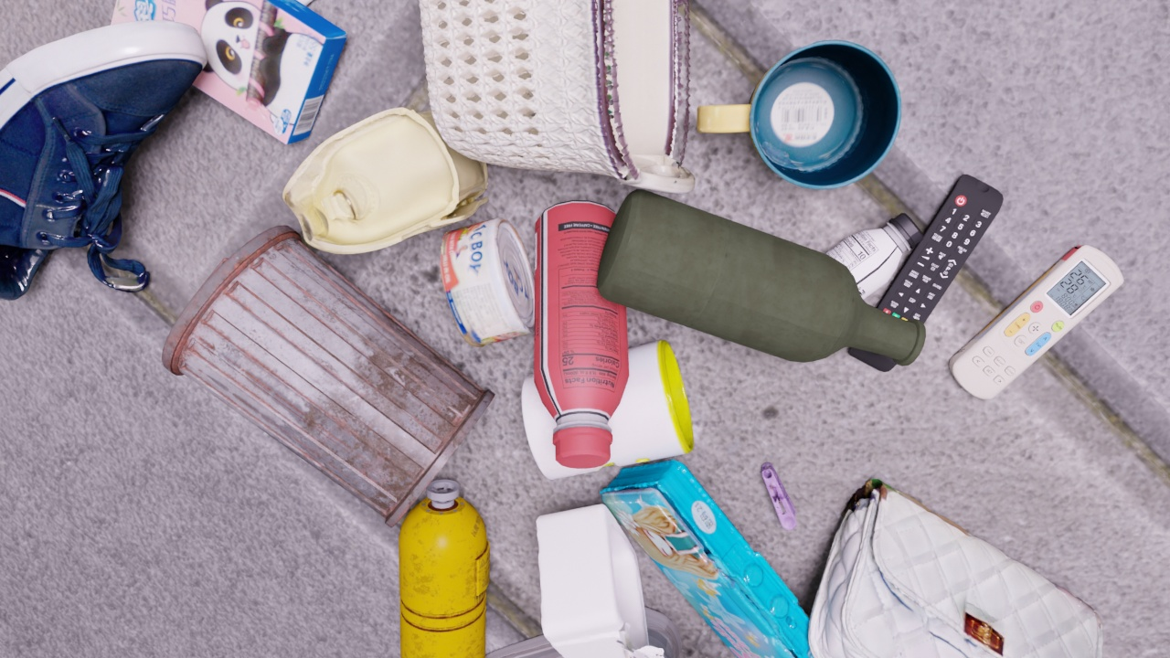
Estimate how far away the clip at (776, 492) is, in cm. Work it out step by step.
Edges: (765, 462), (792, 529)
Real size parallel to the image plane ≈ 5.5 cm
Size in pixels = √((792 - 765)² + (529 - 462)²) = 72 px
Focal length ≈ 840 px
Distance from the camera = focal length · real size / size in pixels = 840 · 5.5 / 72 = 64.2 cm
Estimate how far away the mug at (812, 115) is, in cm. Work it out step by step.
Edges: (697, 113), (900, 113)
Real size parallel to the image plane ≈ 12.7 cm
Size in pixels = 900 - 697 = 203 px
Distance from the camera = focal length · real size / size in pixels = 840 · 12.7 / 203 = 52.6 cm
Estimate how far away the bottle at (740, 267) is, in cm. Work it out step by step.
Edges: (605, 240), (923, 345)
Real size parallel to the image plane ≈ 21.0 cm
Size in pixels = √((923 - 605)² + (345 - 240)²) = 335 px
Distance from the camera = focal length · real size / size in pixels = 840 · 21.0 / 335 = 52.7 cm
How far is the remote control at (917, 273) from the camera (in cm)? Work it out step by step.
Edges: (986, 183), (869, 365)
Real size parallel to the image plane ≈ 15.0 cm
Size in pixels = √((986 - 869)² + (365 - 183)²) = 216 px
Distance from the camera = focal length · real size / size in pixels = 840 · 15.0 / 216 = 58.3 cm
